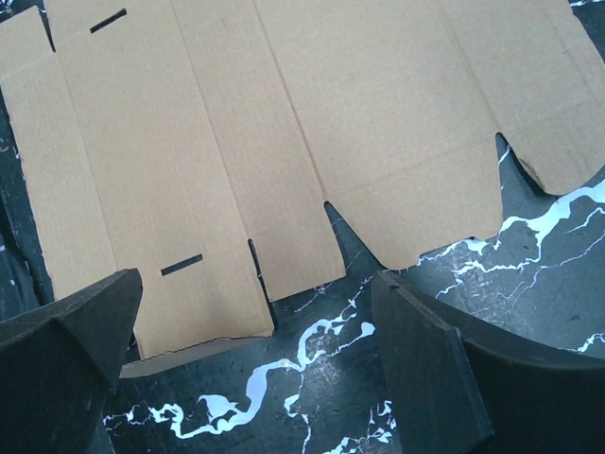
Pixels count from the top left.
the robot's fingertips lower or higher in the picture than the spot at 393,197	lower
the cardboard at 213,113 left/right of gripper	left
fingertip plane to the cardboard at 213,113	5 inches
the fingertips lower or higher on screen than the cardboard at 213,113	lower
